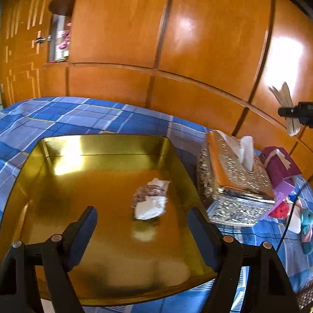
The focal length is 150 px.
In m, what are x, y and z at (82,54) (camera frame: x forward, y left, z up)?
(0.448, 0.286, 0.429)

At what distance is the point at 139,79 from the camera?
0.504 m

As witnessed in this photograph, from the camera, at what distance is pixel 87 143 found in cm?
28.0

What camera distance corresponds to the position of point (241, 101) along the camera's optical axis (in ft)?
1.585

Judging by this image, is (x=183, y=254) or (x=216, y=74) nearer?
(x=183, y=254)

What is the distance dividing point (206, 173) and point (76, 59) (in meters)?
0.646

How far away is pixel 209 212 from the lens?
0.199m

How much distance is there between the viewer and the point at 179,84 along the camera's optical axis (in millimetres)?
494

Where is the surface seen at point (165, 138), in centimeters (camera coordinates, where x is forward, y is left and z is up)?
(31.3, -1.9, 3.9)

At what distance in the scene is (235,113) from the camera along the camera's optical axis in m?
0.516

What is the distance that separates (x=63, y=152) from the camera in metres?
0.271

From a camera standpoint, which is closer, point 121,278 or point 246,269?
point 121,278

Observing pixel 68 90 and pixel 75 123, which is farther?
pixel 68 90

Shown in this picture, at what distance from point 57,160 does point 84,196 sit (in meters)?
0.115

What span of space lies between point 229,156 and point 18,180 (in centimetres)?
34.0

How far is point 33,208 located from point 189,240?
0.262 m

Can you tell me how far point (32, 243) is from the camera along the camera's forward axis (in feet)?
0.429
